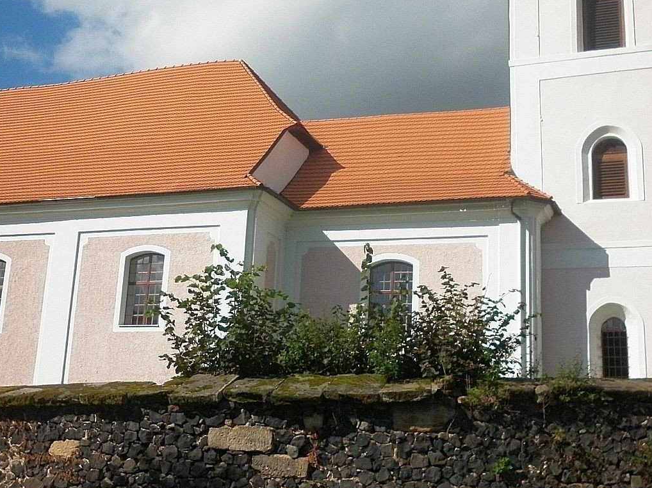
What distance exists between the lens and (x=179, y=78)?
23774 mm

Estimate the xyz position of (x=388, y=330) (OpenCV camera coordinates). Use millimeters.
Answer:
(665, 915, 9921)

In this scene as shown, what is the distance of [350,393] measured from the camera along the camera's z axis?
30.7 feet

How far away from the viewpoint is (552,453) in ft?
29.7

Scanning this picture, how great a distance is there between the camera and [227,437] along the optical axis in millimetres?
9651

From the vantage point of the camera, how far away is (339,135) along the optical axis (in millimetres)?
22974

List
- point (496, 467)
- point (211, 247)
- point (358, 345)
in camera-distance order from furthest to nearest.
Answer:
point (211, 247)
point (358, 345)
point (496, 467)

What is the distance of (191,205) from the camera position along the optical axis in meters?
19.2

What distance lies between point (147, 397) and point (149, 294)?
9.63m

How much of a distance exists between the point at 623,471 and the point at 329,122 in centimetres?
1581

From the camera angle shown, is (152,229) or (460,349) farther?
(152,229)

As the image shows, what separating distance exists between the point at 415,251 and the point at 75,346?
7.33m

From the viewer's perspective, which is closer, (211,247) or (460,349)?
(460,349)

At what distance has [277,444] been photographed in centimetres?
951

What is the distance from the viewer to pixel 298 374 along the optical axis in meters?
10.6

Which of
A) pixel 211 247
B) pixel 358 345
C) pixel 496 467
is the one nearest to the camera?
pixel 496 467

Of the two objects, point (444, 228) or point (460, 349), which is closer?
point (460, 349)

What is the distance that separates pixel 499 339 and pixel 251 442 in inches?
112

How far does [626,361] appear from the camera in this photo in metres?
18.3

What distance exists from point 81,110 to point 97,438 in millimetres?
15384

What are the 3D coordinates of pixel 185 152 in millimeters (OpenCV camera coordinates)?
(-3169, -2069, 20633)

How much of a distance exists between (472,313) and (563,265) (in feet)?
30.3

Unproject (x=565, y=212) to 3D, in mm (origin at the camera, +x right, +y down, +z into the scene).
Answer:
(5008, -679, 19245)
